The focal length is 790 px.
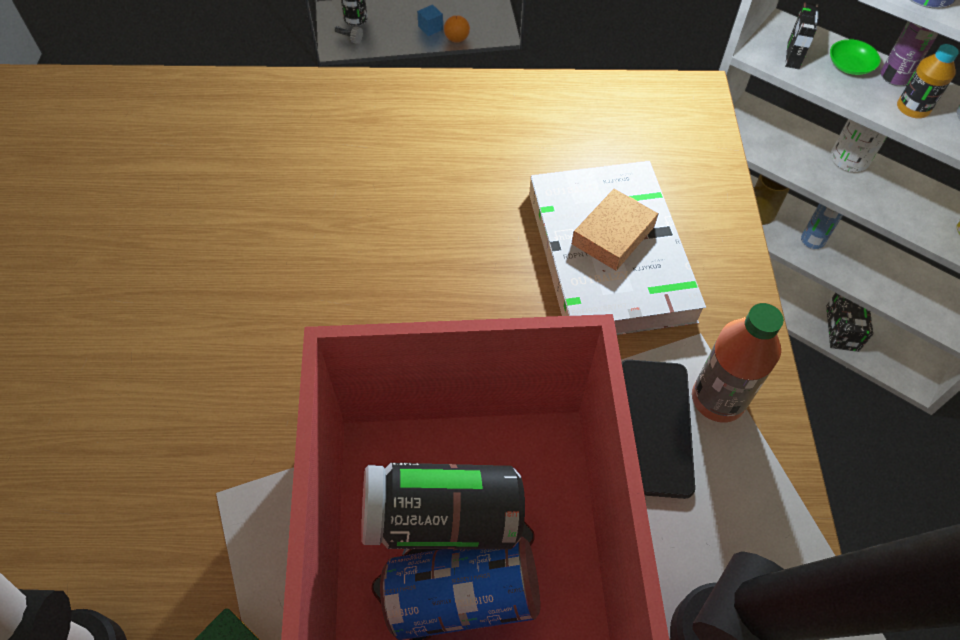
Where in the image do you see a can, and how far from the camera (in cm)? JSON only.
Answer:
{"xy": [458, 590], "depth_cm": 62.6}

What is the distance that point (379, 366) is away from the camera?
2.303 ft

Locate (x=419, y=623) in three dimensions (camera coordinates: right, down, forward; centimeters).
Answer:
(-4.8, 24.3, 63.2)

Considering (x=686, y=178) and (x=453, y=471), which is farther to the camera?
(x=686, y=178)

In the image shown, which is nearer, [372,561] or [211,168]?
[372,561]

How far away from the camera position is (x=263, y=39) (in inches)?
95.52

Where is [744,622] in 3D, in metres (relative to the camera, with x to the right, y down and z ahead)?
(0.191, 0.219, 0.572)

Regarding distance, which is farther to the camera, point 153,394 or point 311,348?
point 153,394

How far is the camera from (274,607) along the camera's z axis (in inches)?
27.68

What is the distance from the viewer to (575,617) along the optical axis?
0.698m

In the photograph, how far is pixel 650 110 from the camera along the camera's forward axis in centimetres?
104.6

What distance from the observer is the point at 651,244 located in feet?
2.906

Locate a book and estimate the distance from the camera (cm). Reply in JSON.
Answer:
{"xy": [643, 276], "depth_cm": 86.2}

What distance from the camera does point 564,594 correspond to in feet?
2.325

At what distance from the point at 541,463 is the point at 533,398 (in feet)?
0.212

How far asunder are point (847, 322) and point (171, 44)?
81.07 inches

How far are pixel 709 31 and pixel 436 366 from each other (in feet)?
7.001

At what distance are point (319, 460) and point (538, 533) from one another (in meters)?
0.225

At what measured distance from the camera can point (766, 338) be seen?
0.690m
